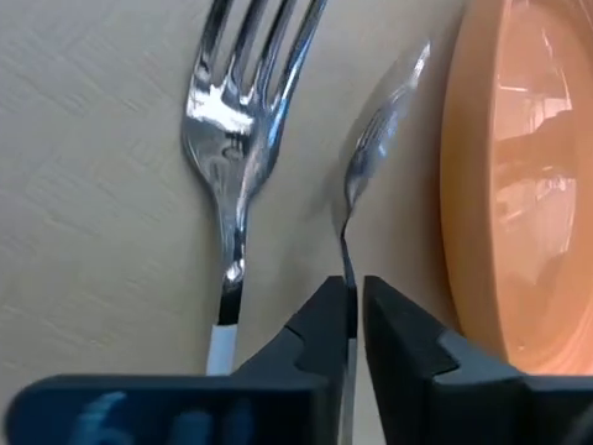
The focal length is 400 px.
The camera sees the fork at (x=235, y=124) at a depth of 0.092 m.
Checking pixel (x=578, y=249) against the spoon at (x=379, y=129), the one with less depth is the spoon at (x=379, y=129).
In camera coordinates, pixel (x=363, y=73) has a depth of 0.120 m.
From the viewpoint of this photo, pixel (x=362, y=155) is 0.119 m away.
The range offset of pixel (x=477, y=40) beyond pixel (x=271, y=43) is 0.025 m.
Pixel (x=84, y=90) is at a depth of 0.078 m.
